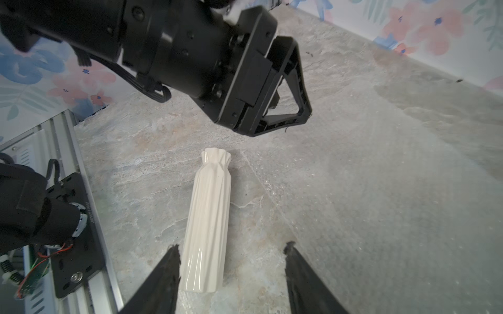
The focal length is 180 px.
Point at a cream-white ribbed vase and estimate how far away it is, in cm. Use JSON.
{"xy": [203, 255], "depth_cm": 23.2}
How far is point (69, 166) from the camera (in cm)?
37.3
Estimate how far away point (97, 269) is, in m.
0.267
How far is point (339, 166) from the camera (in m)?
0.313
